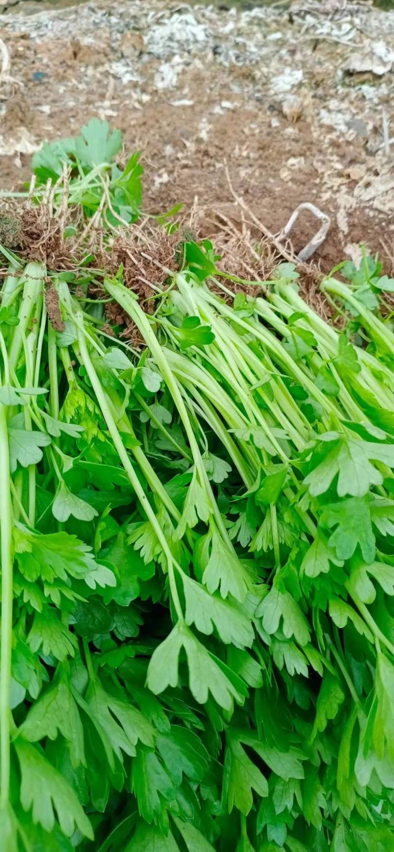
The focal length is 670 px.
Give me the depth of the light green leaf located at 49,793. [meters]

Approximately 0.348 meters.

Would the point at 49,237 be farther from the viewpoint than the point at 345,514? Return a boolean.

true

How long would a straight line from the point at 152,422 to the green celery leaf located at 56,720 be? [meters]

Around 0.231 meters.

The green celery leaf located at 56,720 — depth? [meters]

Looks like 0.384 meters.

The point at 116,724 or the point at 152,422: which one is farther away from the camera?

Looks like the point at 152,422.

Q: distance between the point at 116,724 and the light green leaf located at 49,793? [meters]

Approximately 0.072 meters.

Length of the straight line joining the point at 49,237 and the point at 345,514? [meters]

Straight line: 0.345 meters.

